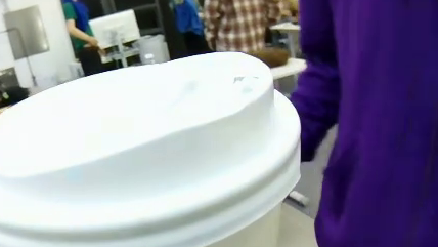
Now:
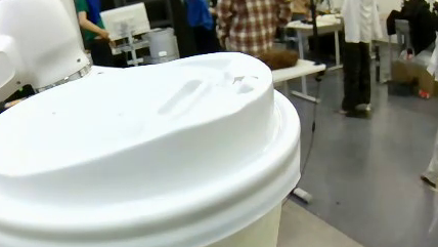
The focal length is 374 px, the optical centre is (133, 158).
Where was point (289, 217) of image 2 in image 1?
[285, 221]
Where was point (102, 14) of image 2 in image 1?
[91, 22]
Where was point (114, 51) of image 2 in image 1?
[104, 60]
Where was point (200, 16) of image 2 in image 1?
[189, 22]
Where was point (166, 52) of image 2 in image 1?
[156, 60]
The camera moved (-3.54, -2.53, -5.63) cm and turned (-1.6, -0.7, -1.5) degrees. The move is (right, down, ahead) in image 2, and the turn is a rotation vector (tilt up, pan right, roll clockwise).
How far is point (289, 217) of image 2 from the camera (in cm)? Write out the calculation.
Same point in image 1: (285, 221)
Lens distortion: too large to triangulate
Depth by eye ~ 211.1 cm
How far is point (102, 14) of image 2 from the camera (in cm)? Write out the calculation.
Same point in image 1: (91, 22)
Lens distortion: too large to triangulate
Depth by eye ~ 452.8 cm
